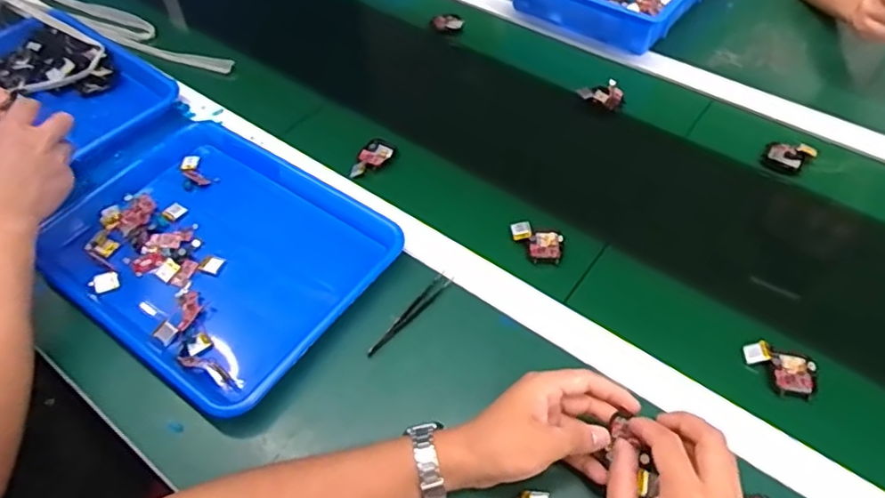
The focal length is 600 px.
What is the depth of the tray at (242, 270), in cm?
63.2
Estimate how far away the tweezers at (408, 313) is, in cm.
58.0
